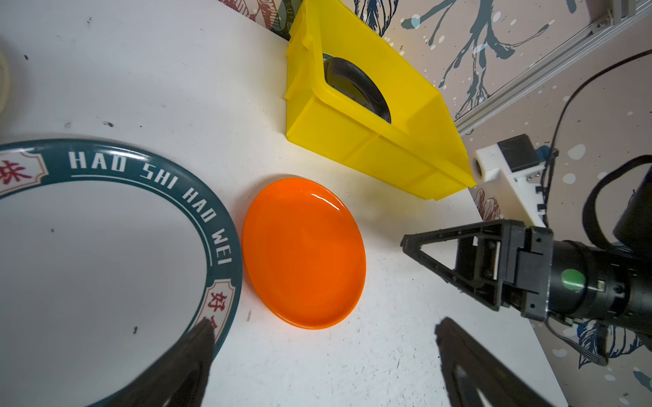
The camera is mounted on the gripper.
Check the distance from my fingertips to the orange plate at pixel (x=302, y=239). Answer in inches. -> Approximately 6.3 inches.
Check the distance from my fingertips to the yellow plastic bin at pixel (x=411, y=153). Answer in inches. -> Approximately 11.6 inches.
Check the distance from my fingertips to the white dark-rimmed plate at pixel (x=121, y=256). Answer in inches. -> Approximately 6.2 inches.
